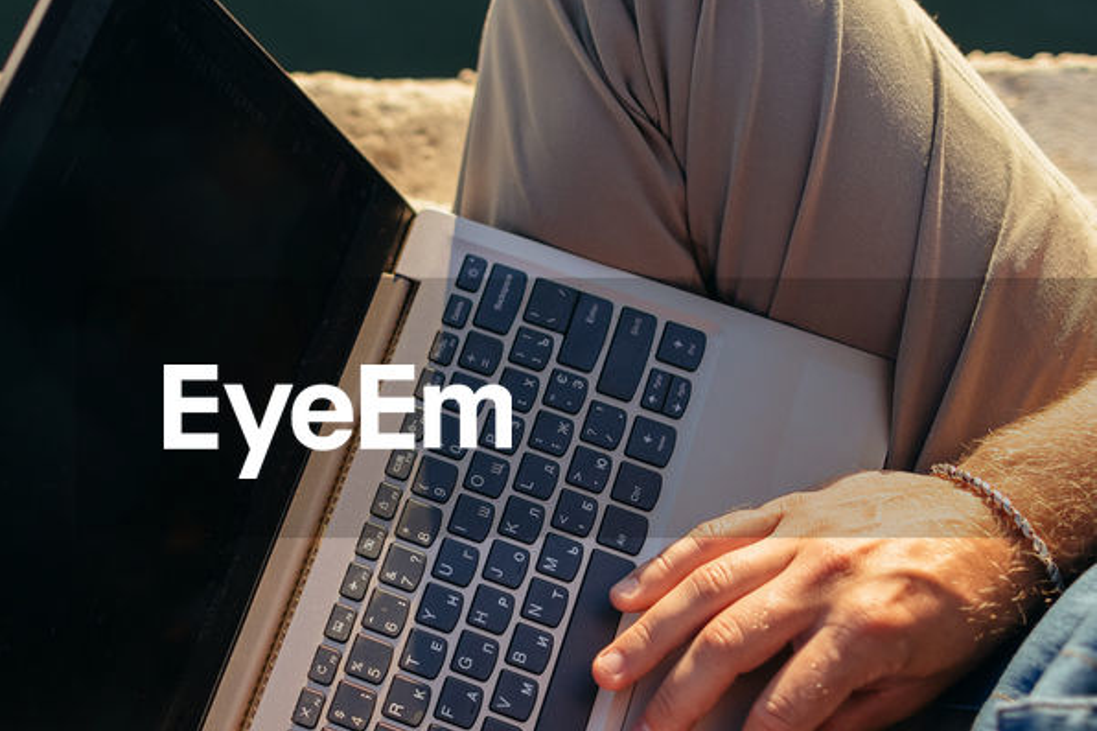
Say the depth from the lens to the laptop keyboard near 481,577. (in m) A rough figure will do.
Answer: 0.62 m
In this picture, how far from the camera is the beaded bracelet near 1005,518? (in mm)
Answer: 607 mm
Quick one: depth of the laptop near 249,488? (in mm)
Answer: 602 mm
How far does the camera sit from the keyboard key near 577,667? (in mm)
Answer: 605 mm
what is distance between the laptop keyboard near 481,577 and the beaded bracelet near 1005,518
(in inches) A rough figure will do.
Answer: 7 in
